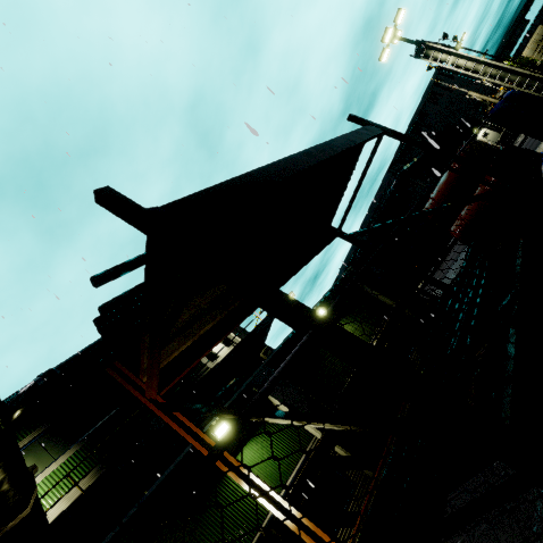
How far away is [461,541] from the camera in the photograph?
599cm

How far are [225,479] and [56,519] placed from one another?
6.63 meters

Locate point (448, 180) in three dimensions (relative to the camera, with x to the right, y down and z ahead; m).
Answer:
(2.69, -1.39, 5.92)

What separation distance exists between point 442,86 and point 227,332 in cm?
7742

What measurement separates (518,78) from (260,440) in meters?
23.2

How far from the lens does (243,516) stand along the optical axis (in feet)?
27.6

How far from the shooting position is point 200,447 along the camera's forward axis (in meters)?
2.96

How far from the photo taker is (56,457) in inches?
598

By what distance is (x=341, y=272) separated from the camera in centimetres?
5659

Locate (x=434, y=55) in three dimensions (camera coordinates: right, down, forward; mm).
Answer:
(9443, -12687, 22863)

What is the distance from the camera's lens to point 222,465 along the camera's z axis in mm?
2897

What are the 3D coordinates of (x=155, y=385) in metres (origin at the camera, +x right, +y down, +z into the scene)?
(-1.04, 1.01, 3.09)

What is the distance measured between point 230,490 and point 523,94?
59.3 feet

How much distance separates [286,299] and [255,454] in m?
9.17

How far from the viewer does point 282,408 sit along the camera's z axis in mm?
10895

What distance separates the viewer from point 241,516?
841cm

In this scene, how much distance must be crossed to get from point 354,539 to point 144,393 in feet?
6.85

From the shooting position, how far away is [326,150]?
4130 mm
